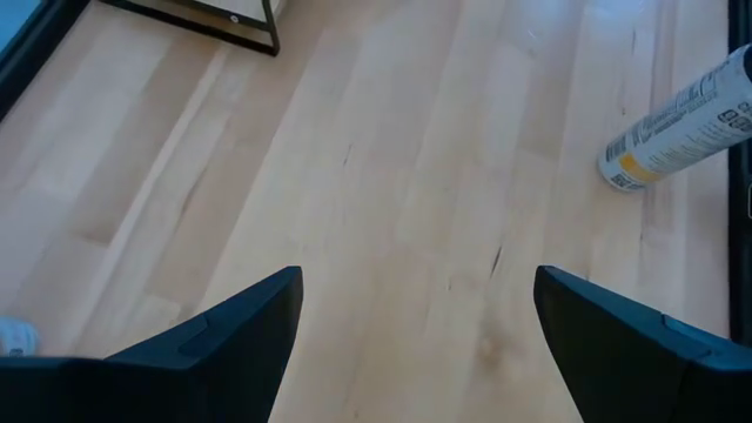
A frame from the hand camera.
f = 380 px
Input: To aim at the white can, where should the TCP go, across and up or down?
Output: 0.228 meters right and 0.024 meters up
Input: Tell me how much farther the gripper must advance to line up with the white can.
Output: 0.191 meters
